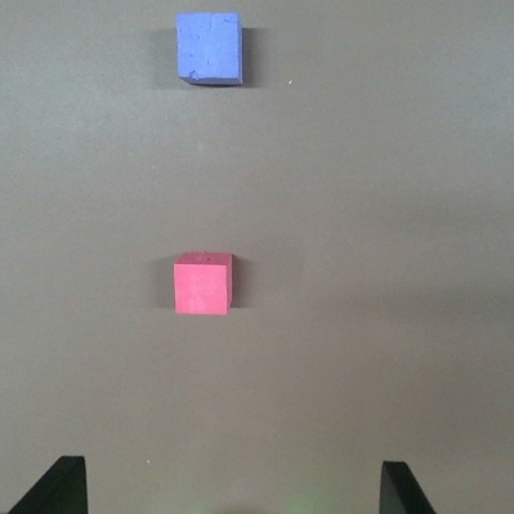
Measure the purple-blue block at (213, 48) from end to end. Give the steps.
Real size ≈ 6.3 cm
Opposite edges: (178, 48), (241, 48)
Apparent size = 241 - 178 = 63 px
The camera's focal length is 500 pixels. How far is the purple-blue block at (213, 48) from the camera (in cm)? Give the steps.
Distance from the camera = focal length * real size / apparent size = 500 * 6.3 / 63 = 50.0 cm
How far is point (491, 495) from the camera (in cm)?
70.9
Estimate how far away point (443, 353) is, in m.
0.646
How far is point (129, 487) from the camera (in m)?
0.722
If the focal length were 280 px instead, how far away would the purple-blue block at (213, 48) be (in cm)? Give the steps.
Distance from the camera = focal length * real size / apparent size = 280 * 6.3 / 63 = 28.0 cm
